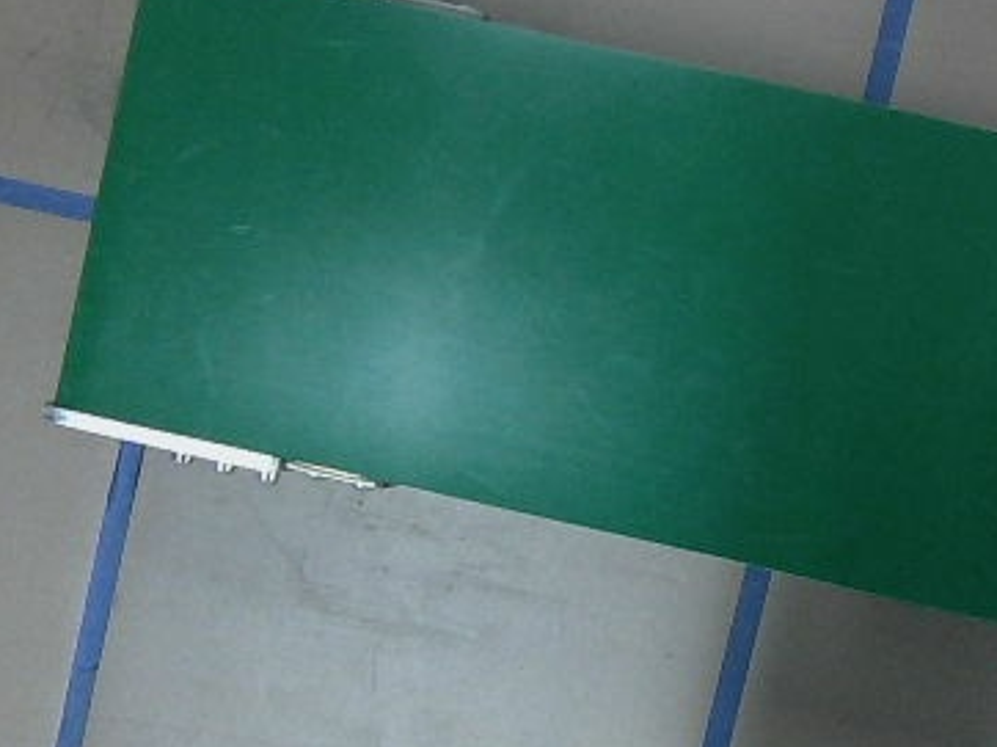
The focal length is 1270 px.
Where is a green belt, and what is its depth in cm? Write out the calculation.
Position in the image: (855, 379)
Endpoints: (783, 568), (883, 107)
Size in pixels = sqrt((883 - 783)**2 + (568 - 107)**2) = 472 px
Real size ~ 14.7 cm
Distance from the camera = focal length * real size / size in pixels = 1270 * 14.7 / 472 = 39.6 cm
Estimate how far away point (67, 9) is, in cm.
47.9
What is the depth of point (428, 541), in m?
0.480
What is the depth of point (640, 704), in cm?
47.9
